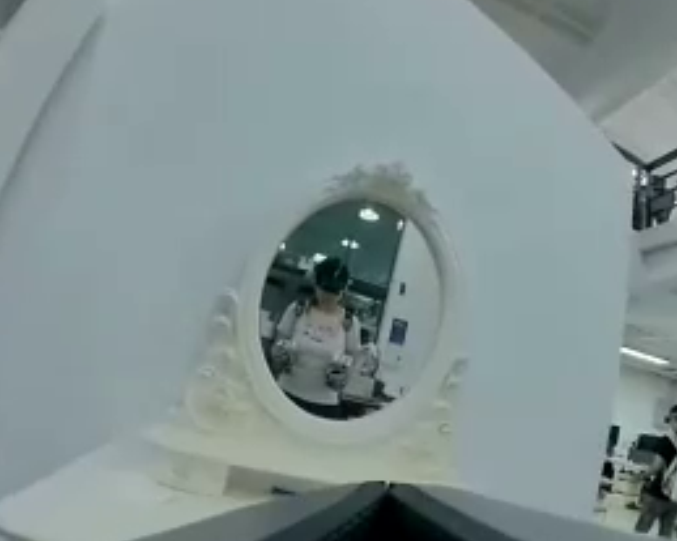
farther from camera (the spot at x=82, y=309 vs the spot at x=497, y=291):
the spot at x=497, y=291
farther from camera (the spot at x=440, y=241 vs the spot at x=495, y=116):
the spot at x=495, y=116
estimated 3D distance, the spot at x=440, y=241 to the spot at x=581, y=411:
695 millimetres
d(the spot at x=495, y=116, the spot at x=82, y=309):
1305 millimetres
the spot at x=126, y=71 camera distance:
1037 millimetres
the spot at x=555, y=283 / the spot at x=126, y=71 distance:
1412 millimetres
the spot at x=555, y=283 depth:
1089 millimetres
